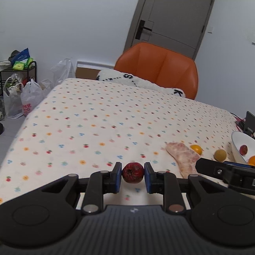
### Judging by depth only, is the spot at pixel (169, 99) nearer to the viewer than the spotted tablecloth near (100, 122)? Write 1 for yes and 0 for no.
0

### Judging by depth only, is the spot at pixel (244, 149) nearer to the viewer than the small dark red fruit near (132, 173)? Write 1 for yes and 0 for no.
0

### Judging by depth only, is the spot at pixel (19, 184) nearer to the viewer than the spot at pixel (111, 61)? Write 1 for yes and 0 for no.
1

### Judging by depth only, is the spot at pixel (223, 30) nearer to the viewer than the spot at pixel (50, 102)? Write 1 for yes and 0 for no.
0

